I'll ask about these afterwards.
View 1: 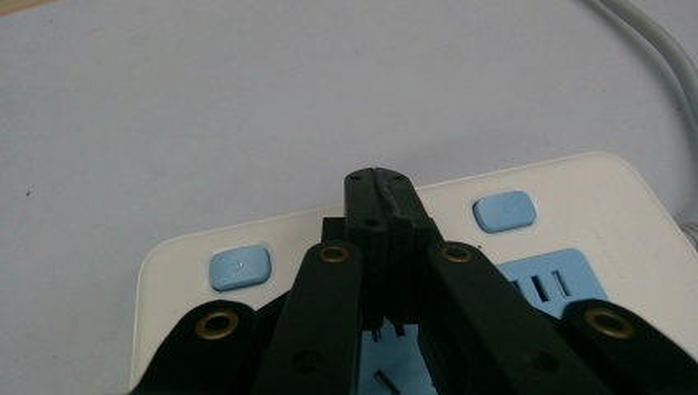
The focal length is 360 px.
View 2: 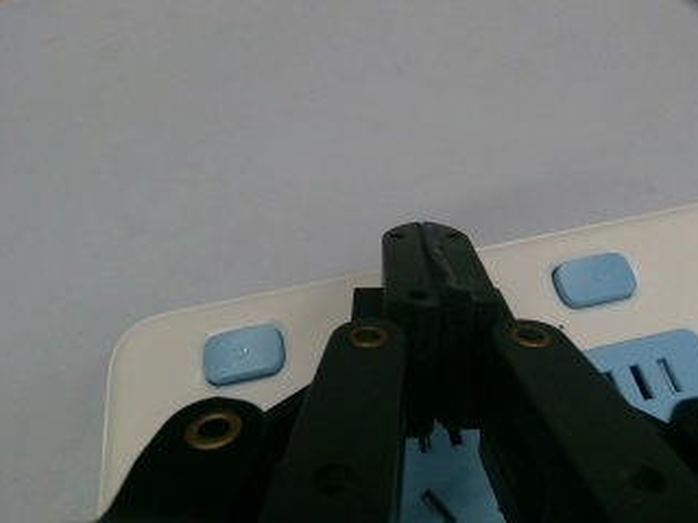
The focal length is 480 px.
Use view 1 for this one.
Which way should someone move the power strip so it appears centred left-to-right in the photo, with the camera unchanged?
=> Left
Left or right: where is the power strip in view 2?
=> Right
